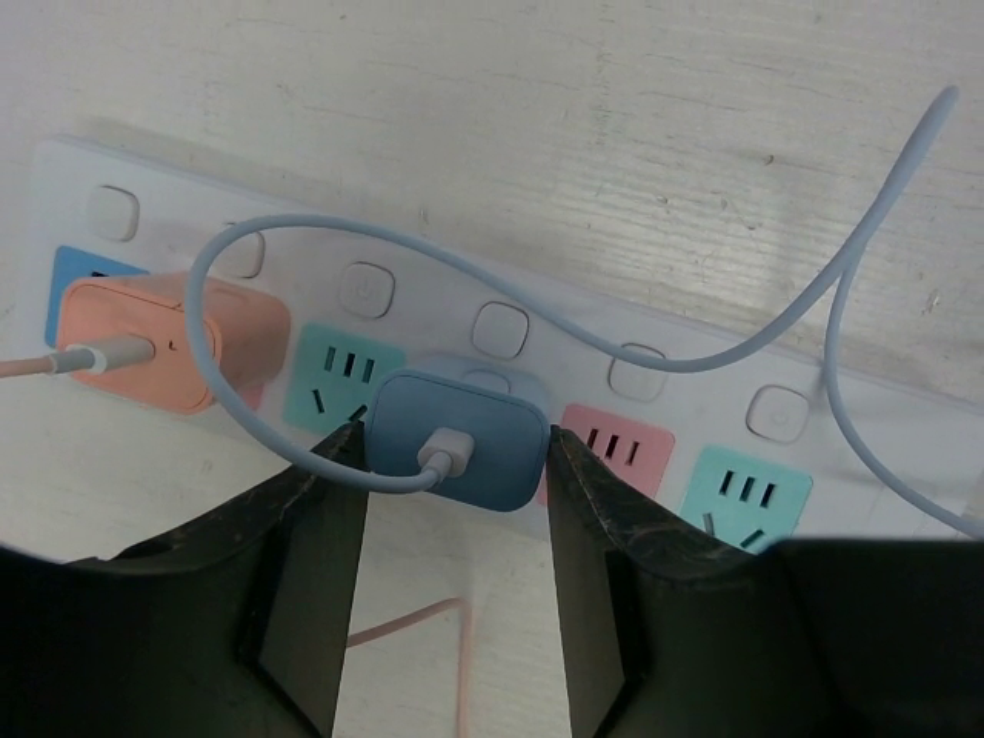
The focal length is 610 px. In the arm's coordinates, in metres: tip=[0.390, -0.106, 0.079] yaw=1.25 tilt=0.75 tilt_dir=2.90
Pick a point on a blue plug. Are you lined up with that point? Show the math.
Blue plug: at (477, 418)
Going straight down, the gripper lands at: (458, 442)
Error right in the image: about 0.005 m
Error up in the image: about 0.009 m
Image right, in the arm's axes = (cos(yaw), sin(yaw)) = (cos(1.25), sin(1.25)) = (0.315, 0.949)
Image up, in the arm's axes = (-sin(yaw), cos(yaw)) = (-0.949, 0.315)
Move = error right * image right + error up * image up = 0.005 * (0.315, 0.949) + 0.009 * (-0.949, 0.315) = (-0.007, 0.008) m
Target = tip + move = (0.390, -0.106) + (-0.007, 0.008) = (0.383, -0.098) m
Length of the move = sqrt((-0.007)^2 + 0.008^2) = 0.011 m
Lined up (within 0.02 m)? 0.011 < 0.02, so yes
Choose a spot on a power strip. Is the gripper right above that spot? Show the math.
Power strip: at (568, 345)
Going straight down, the gripper lands at: (458, 442)
Error right in the image: about 0.028 m
Error up in the image: about 0.022 m
Image right, in the arm's axes = (cos(yaw), sin(yaw)) = (cos(1.25), sin(1.25)) = (0.315, 0.949)
Image up, in the arm's axes = (-sin(yaw), cos(yaw)) = (-0.949, 0.315)
Move = error right * image right + error up * image up = 0.028 * (0.315, 0.949) + 0.022 * (-0.949, 0.315) = (-0.012, 0.034) m
Target = tip + move = (0.390, -0.106) + (-0.012, 0.034) = (0.378, -0.072) m
Length of the move = sqrt((-0.012)^2 + 0.034^2) = 0.036 m
Lined up (within 0.02 m)? 0.036 >= 0.02, so no
